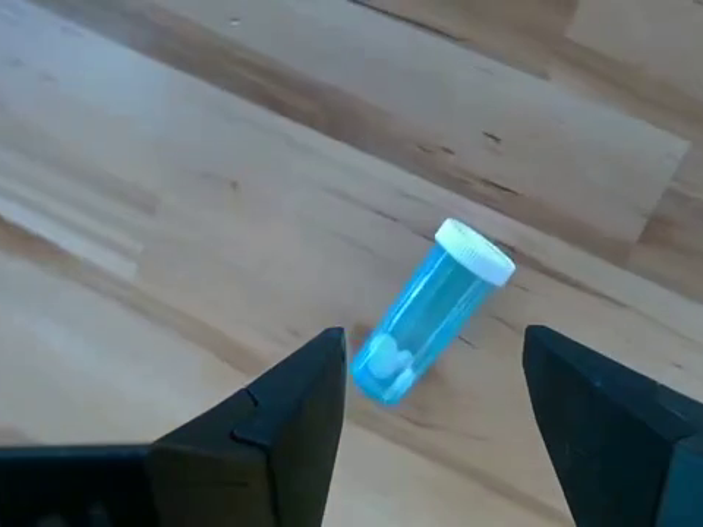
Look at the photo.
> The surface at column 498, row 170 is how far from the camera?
Its depth is about 153 millimeters.
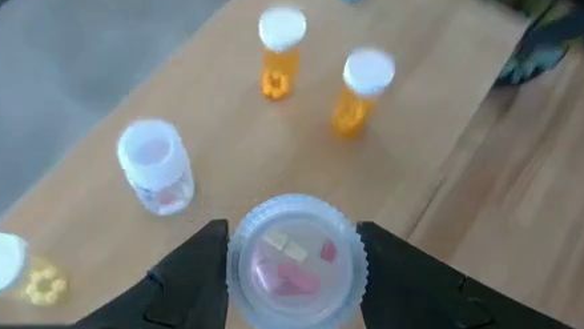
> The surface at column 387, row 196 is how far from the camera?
Its depth is about 276 millimeters.
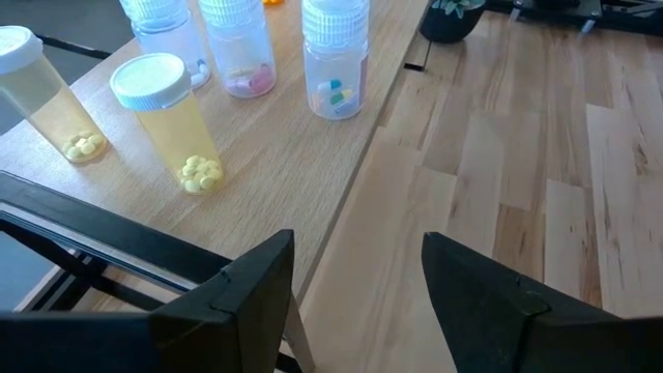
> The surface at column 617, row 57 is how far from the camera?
Its depth is about 476 millimeters.
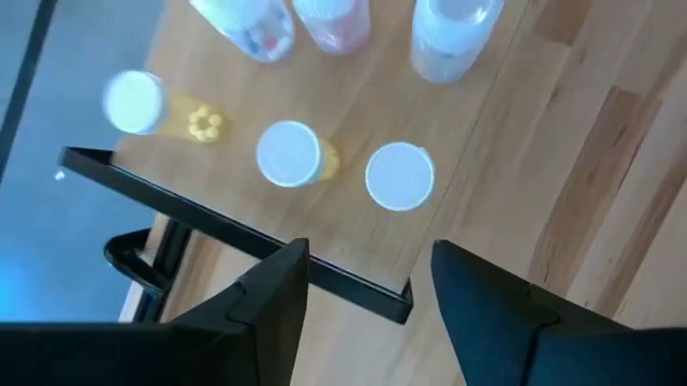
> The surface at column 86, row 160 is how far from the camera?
Its depth is about 184 millimeters.
